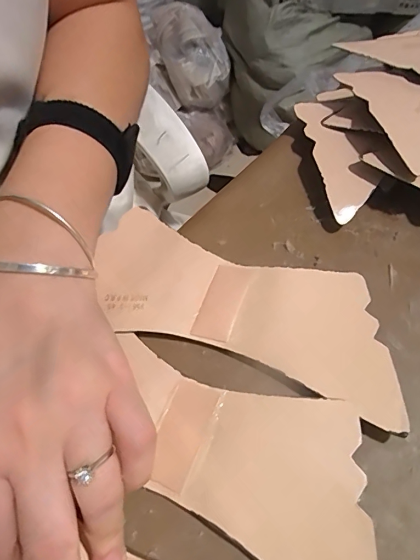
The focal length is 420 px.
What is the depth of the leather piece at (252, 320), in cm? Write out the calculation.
Opposite edges: (96, 251), (391, 360)
True span ≈ 19.0 cm
Span in the image = √((391 − 96)² + (360 − 251)²) = 314 px
Distance from the camera = focal length × true span ÷ span in the image = 420 × 19.0 ÷ 314 = 25.4 cm
